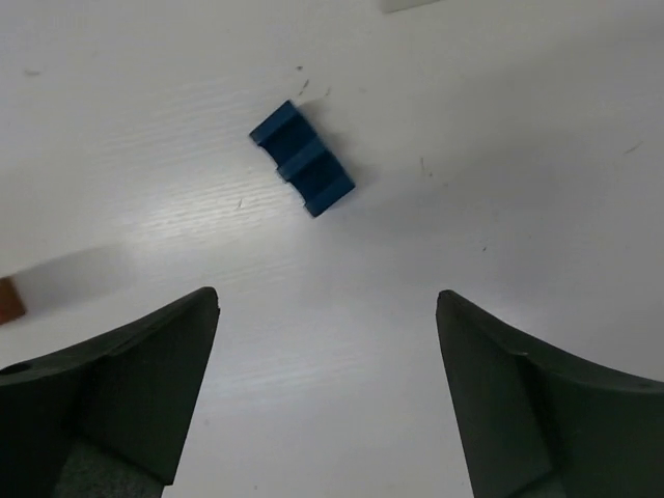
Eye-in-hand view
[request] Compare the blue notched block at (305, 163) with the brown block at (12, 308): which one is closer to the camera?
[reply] The blue notched block is nearer the lens.
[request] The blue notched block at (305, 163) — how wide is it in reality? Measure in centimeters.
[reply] Just about 2.9cm.
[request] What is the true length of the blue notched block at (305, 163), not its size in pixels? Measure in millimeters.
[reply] close to 58mm
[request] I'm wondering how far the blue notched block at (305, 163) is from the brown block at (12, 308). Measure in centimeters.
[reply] It comes to 22.7cm.
